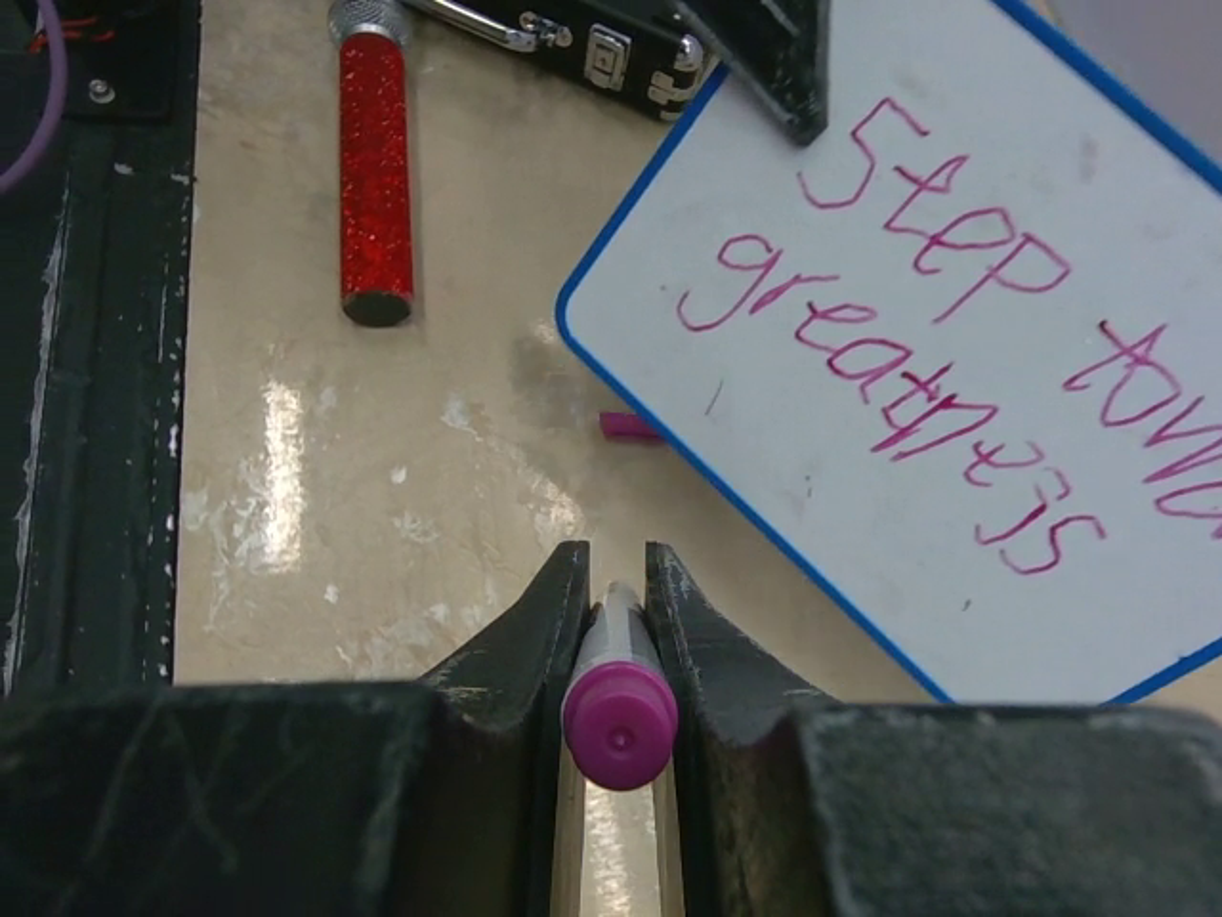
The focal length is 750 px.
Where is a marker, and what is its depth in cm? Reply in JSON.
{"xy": [621, 711], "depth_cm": 7.9}
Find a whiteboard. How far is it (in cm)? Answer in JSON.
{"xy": [927, 333], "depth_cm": 29.2}
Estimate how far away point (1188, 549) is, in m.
0.283
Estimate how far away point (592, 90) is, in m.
0.526
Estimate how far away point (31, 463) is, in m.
0.361
